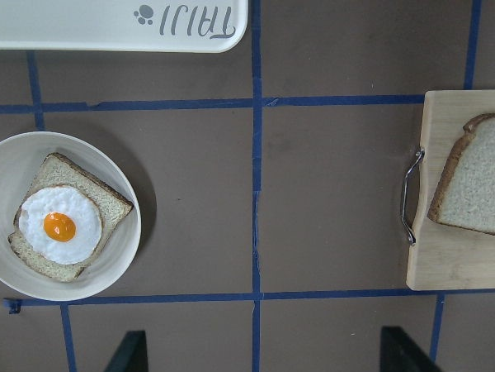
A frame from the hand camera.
The egg-topped slice at (59, 221) lands on which side, right or left, if the image is flipped side-to-side?
A. right
B. left
-> A
Where, right or left, would the plate at (1, 178) be in a left-right mirrored copy of the picture?
A. left
B. right
-> B
